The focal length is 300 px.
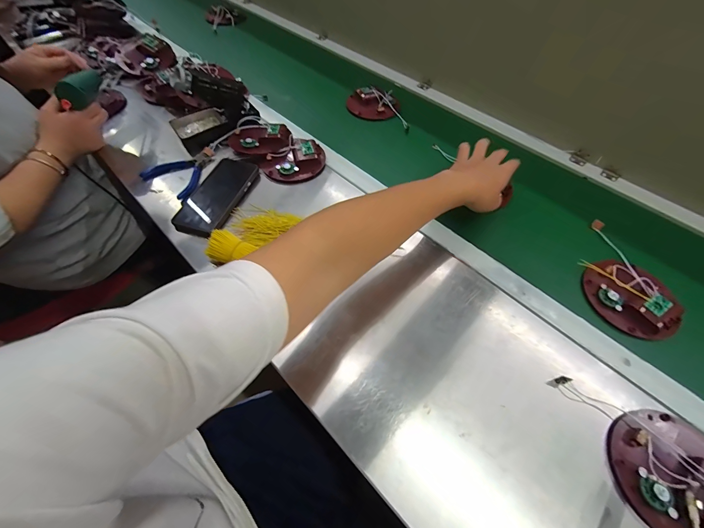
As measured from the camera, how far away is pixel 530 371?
38.2 centimetres

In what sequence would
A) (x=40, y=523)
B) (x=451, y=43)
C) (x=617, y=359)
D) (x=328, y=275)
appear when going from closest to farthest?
(x=40, y=523), (x=328, y=275), (x=617, y=359), (x=451, y=43)

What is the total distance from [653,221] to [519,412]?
77.0cm

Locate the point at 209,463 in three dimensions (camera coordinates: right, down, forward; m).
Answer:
(-0.187, 0.261, 0.393)

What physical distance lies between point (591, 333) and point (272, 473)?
1.600 ft

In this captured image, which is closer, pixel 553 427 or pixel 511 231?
pixel 553 427

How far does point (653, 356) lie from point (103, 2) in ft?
5.897

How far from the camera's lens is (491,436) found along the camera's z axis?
0.338m

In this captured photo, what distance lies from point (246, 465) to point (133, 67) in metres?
0.868

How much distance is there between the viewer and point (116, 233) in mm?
700

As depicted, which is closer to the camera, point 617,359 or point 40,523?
point 40,523

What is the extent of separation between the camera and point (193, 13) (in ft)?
3.102

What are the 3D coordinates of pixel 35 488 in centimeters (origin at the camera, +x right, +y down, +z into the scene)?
(-11.1, 7.9, 10.5)

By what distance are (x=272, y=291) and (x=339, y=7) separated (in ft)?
2.574

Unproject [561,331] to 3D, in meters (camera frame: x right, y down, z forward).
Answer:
(0.278, 0.090, 0.400)

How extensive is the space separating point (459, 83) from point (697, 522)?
102.5 cm

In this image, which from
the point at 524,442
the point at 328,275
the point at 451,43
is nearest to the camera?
the point at 328,275

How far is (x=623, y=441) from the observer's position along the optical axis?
33.5 cm

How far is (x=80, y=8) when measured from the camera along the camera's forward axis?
2.613 ft

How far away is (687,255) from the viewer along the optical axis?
72.9 cm

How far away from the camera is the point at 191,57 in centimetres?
71.7

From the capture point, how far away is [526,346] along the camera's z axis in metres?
0.393

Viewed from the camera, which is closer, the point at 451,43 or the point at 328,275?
the point at 328,275
